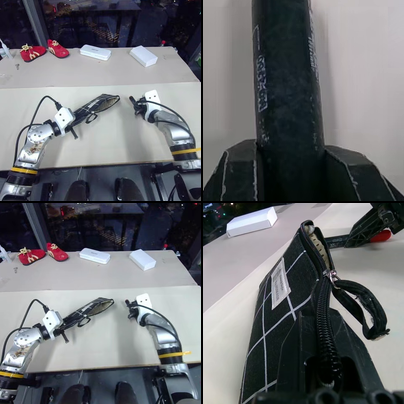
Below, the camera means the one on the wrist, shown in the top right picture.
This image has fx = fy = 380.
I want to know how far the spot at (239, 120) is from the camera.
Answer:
approximately 12.2 cm
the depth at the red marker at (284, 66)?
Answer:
approximately 9.9 cm
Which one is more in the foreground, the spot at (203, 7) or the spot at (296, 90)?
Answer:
the spot at (296, 90)
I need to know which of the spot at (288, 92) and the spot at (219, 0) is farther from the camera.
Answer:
the spot at (219, 0)
